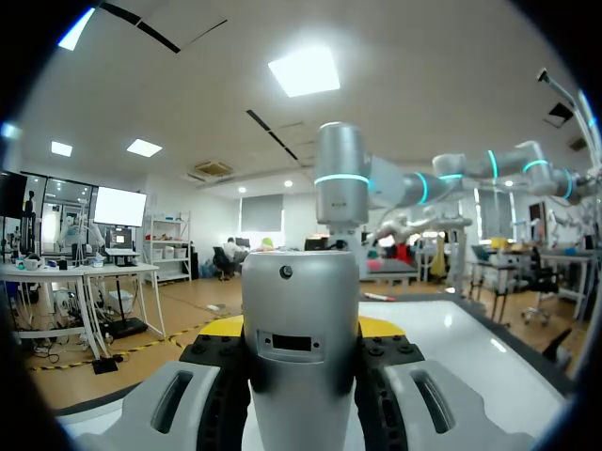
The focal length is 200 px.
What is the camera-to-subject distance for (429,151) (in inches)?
117.21

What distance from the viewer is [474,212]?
375.1 centimetres

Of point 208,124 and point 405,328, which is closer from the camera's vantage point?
point 405,328

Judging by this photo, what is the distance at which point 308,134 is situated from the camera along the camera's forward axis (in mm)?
2847

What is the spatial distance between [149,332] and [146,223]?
3120mm

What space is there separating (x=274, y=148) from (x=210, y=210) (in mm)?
2995

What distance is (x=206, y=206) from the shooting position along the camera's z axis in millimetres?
5083

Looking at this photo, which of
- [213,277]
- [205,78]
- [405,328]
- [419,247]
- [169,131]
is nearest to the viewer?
[405,328]

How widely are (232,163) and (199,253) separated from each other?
8.510 ft

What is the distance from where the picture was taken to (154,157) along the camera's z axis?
288.1 cm

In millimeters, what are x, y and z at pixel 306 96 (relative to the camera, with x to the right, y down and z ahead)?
(5, -1588, 1932)

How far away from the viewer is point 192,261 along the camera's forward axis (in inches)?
175.80

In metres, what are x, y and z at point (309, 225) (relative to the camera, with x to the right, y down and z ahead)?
(0.107, -0.163, 5.142)

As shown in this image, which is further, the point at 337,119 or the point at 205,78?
the point at 337,119

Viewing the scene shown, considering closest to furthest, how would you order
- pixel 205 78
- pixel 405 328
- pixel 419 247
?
pixel 405 328
pixel 205 78
pixel 419 247

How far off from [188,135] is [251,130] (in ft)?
3.445

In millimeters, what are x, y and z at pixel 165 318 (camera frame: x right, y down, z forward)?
(-1744, 1077, 1844)

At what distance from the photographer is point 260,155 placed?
351.0cm

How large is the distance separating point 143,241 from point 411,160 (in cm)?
607.7

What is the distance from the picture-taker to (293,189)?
17.181 feet

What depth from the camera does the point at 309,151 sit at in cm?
344.7

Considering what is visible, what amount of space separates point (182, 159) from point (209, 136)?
42.46 inches

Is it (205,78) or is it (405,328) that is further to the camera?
(205,78)
